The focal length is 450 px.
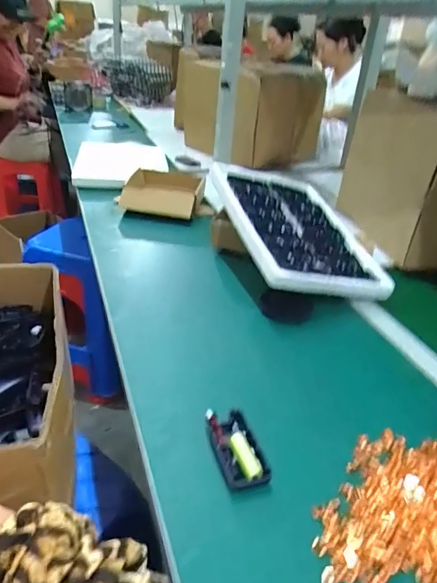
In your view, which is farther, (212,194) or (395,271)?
(212,194)

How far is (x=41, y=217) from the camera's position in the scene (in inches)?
76.24

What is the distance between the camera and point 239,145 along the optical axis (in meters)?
1.322

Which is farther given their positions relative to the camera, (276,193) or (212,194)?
(212,194)

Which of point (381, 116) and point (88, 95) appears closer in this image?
point (381, 116)

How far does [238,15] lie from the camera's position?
1130 millimetres

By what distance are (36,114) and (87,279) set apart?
1.179m

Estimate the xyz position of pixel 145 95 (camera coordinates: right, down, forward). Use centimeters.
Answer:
(-35.3, -94.2, 217.0)

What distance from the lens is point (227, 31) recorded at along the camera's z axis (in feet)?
3.670

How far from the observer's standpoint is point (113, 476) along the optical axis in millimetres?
680

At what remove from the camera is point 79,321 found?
1.449 m

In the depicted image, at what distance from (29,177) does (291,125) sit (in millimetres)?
1433

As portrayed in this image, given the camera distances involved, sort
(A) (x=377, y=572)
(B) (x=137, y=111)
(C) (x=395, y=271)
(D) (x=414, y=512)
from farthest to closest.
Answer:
(B) (x=137, y=111) → (C) (x=395, y=271) → (D) (x=414, y=512) → (A) (x=377, y=572)

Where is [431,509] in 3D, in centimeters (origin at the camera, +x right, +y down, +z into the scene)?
(20.1, 20.6, 42.6)

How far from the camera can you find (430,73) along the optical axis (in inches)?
57.01

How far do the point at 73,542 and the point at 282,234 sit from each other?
57.4cm

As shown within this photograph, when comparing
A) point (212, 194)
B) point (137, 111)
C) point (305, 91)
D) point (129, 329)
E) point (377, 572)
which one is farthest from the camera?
point (137, 111)

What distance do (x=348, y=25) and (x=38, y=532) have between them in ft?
7.805

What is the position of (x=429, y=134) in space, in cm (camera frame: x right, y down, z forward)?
(38.5, -28.6, 82.1)

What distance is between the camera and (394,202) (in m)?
0.919

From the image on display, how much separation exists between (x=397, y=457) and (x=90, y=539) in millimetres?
332

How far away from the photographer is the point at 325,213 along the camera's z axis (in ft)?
2.967

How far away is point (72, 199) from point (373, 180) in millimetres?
1808
